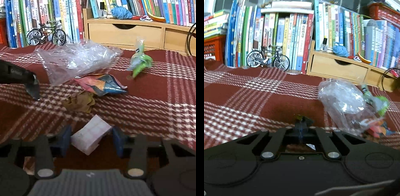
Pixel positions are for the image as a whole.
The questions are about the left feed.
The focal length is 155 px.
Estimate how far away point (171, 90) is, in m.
0.244
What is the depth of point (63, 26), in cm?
53.7
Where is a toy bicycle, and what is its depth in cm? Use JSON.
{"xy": [46, 34], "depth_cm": 55.3}
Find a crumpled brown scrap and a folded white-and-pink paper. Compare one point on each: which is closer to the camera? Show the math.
Crumpled brown scrap: at (80, 102), depth: about 21.8 cm
Folded white-and-pink paper: at (91, 137), depth: about 13.0 cm
Compare the depths: 13.0 < 21.8
Answer: folded white-and-pink paper
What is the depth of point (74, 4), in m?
0.481
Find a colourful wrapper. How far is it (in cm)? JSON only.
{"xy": [103, 84], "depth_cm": 21.6}
